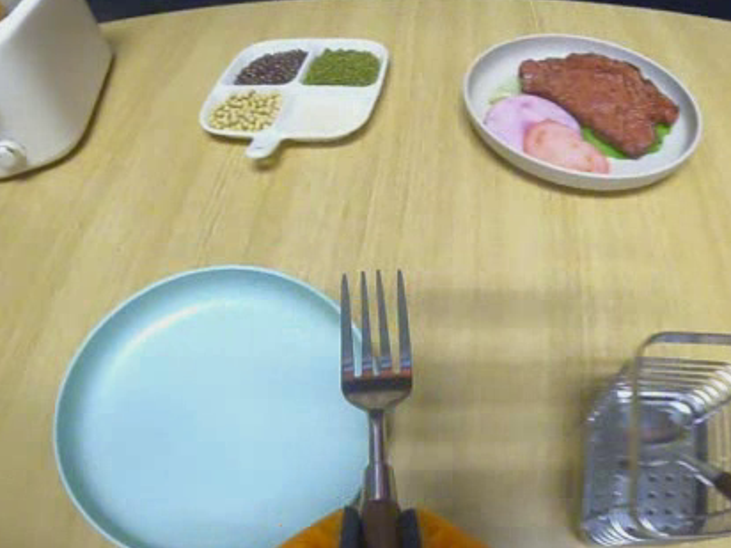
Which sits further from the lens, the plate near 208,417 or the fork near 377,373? plate
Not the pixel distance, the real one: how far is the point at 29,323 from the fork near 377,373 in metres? 0.320
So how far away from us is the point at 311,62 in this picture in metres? 0.525
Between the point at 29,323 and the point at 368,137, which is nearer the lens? point at 29,323
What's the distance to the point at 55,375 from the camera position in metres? 0.357
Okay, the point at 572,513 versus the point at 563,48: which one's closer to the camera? point at 572,513
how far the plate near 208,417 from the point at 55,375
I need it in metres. 0.127
